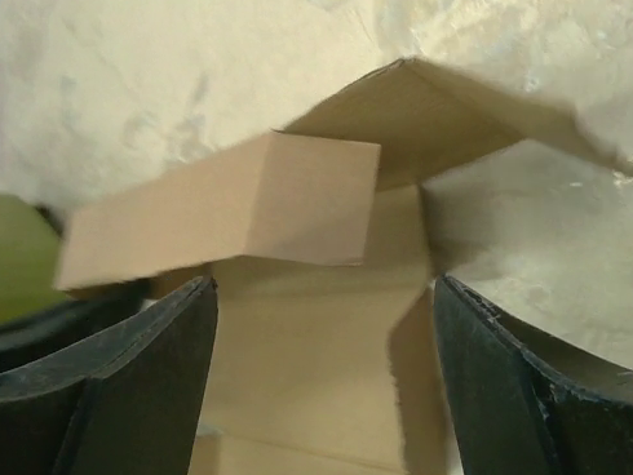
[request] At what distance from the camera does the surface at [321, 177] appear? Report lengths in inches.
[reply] 6.7in from the camera.
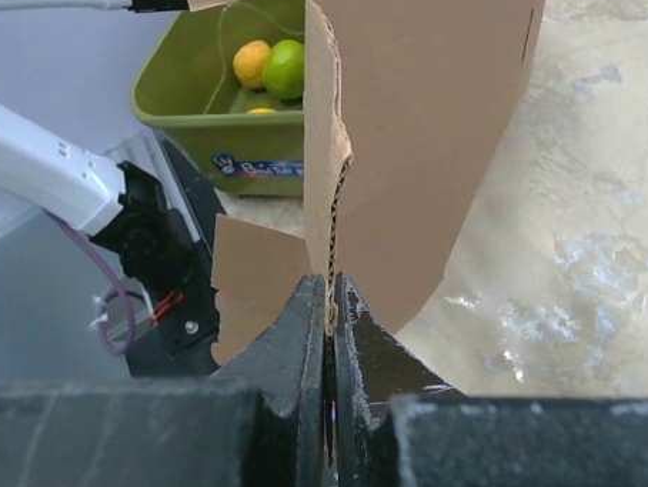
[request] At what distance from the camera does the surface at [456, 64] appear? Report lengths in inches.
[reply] 9.6in from the camera.
